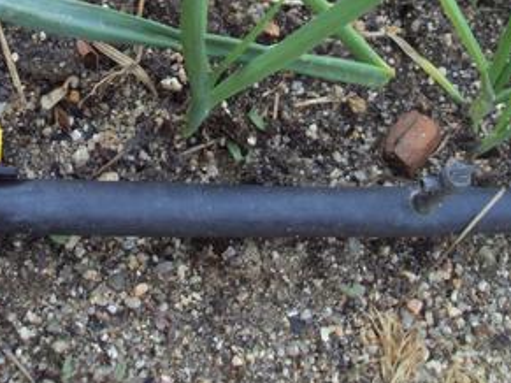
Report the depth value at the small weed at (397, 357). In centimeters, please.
49
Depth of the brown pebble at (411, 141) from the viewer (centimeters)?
52
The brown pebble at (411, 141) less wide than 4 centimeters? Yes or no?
Yes
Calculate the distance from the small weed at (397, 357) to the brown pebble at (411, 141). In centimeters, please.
7
